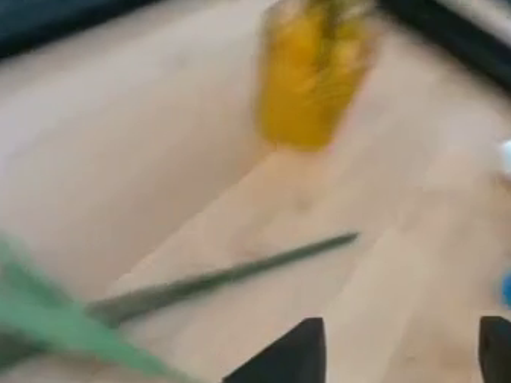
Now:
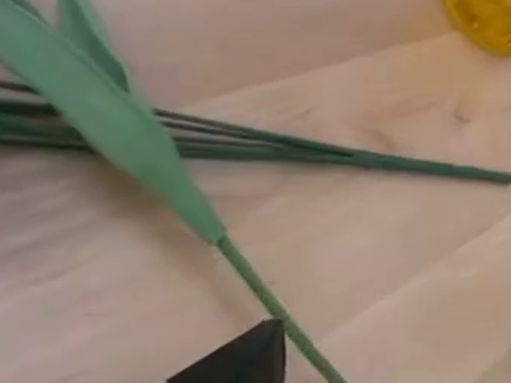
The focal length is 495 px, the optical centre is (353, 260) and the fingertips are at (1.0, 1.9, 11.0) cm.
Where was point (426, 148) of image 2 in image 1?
[285, 242]
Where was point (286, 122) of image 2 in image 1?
[179, 270]
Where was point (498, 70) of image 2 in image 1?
[320, 158]
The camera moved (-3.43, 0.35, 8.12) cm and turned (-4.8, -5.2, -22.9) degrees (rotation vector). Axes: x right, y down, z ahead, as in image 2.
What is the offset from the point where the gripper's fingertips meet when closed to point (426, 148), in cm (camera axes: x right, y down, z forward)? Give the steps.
Same point in image 1: (285, 242)
Lens distortion: small
With the camera's turn undone = (285, 242) rotated by (4.8, 5.2, 22.9) degrees = (349, 185)
Disparity in x = 349 - 426 = -77 px
Pixels from centre = 349 - 353 = -4 px
Depth = (focal length * move right - pixels from centre * move ahead) / disparity = (495 * (-3.43) - (-4) * 8.12) / (-77) = (-1697.85 - (-32.48)) / (-77) = -1665.37 / (-77) = 21.6 cm
Right of the camera = (x - centre x) * depth / focal length = (426 - 353) * 21.6 / 495 = 3.2 cm
Down from the camera = (y - centre y) * depth / focal length = (148 - 260) * 21.6 / 495 = -4.9 cm
From the fingertips = (right, down, depth) - fingertips = (3.2, -4.9, 21.6) - (1.0, 1.9, 11.0) = (2.2, -6.8, 10.6) cm
Would closing now pinch that exact spot? no
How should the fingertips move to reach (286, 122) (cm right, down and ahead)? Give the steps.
Same point in image 1: (179, 270)
Lens distortion: small
With the camera's turn undone = (179, 270) rotated by (4.8, 5.2, 22.9) degrees = (244, 171)
Disparity in y = 171 - 122 = 49 px
Pixels from centre = 171 - 260 = -89 px
Depth = (focal length * move down - pixels from centre * move ahead) / disparity = (495 * 0.35 - (-89) * 8.12) / 49 = (173.25 - (-722.68)) / 49 = 895.93 / 49 = 18.3 cm
Right of the camera = (x - centre x) * depth / focal length = (286 - 353) * 18.3 / 495 = -2.5 cm
Down from the camera = (y - centre y) * depth / focal length = (122 - 260) * 18.3 / 495 = -5.1 cm
From the fingertips = (right, down, depth) - fingertips = (-2.5, -5.1, 18.3) - (1.0, 1.9, 11.0) = (-3.5, -7.0, 7.3) cm
Would closing now pinch that exact spot? no
